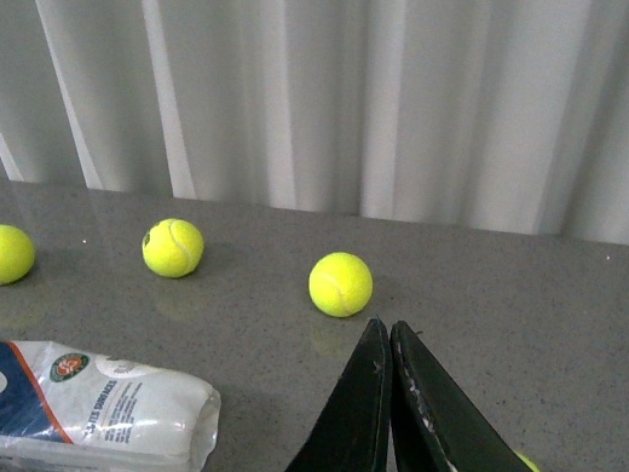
Relative to the camera, the spot at pixel (520, 345) sits at a depth of 18.8 inches.
The spot at pixel (172, 324) lies at roughly 20.0 inches from the camera.
The spot at pixel (81, 73) is at a depth of 25.6 inches.
Between the spot at pixel (32, 389) and the spot at pixel (119, 346), the one that lies farther from the camera is the spot at pixel (119, 346).
When the spot at pixel (150, 452) and the spot at pixel (484, 308) are compared by distance to the camera, the closer is the spot at pixel (150, 452).
